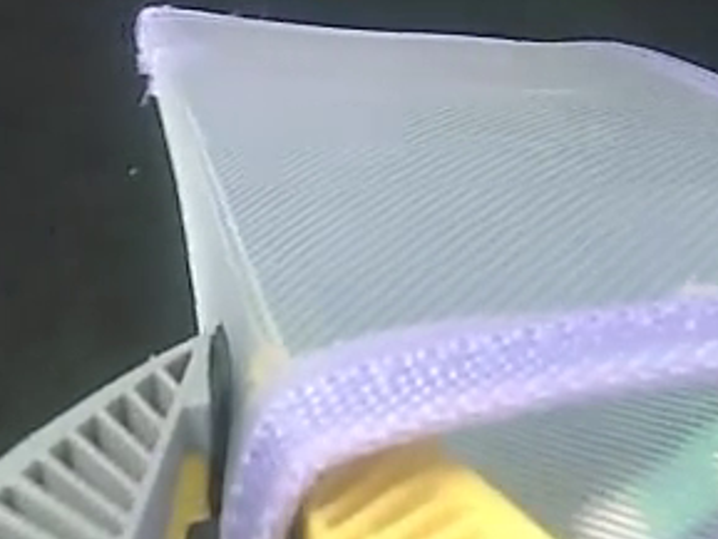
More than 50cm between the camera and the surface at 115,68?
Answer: nope
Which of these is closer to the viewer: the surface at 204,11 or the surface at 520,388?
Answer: surface at 520,388
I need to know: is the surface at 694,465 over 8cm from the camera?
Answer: yep
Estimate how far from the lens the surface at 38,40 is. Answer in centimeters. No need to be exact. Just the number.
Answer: 30
